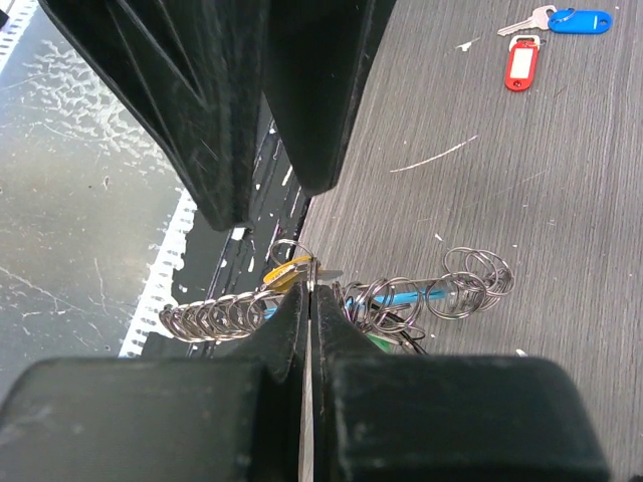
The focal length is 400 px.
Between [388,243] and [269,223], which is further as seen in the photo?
[269,223]

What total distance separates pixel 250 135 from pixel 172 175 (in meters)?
0.329

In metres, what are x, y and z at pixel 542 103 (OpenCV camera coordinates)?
(0.193, -0.121, 0.334)

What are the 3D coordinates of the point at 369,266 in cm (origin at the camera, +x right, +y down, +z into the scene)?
(4.4, 1.7, 32.7)

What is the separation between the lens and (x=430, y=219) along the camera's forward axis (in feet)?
1.072

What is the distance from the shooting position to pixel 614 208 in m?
0.297

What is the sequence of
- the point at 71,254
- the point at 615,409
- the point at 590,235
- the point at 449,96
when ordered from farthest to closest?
1. the point at 71,254
2. the point at 449,96
3. the point at 590,235
4. the point at 615,409

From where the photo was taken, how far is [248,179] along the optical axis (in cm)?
10.6

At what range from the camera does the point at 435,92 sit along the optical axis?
0.360 m

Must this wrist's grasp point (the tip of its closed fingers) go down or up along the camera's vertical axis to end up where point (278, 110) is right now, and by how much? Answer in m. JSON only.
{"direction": "up", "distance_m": 0.066}

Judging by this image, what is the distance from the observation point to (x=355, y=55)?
0.116 metres

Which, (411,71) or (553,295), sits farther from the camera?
(411,71)

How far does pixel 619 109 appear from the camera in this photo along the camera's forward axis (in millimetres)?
317

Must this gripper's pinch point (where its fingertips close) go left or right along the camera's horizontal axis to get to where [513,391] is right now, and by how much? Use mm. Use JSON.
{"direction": "right", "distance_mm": 19}

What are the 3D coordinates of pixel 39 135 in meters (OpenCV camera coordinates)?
(-0.325, -0.130, 0.459)

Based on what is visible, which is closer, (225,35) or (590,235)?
(225,35)

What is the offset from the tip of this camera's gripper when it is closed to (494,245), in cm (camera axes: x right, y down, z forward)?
(14.3, -1.8, 16.0)

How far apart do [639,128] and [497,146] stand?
0.346ft

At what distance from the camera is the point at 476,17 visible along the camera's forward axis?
373mm

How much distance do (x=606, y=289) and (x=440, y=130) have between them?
180 millimetres

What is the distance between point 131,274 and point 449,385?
0.392m

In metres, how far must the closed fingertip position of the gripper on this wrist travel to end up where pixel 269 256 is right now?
0.205

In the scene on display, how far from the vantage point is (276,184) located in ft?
1.211

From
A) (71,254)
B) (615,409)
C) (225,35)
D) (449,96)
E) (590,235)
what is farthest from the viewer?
(71,254)

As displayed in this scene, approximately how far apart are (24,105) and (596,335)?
2.091 feet

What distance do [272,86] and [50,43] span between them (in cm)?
53.0

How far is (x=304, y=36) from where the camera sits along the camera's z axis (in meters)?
0.124
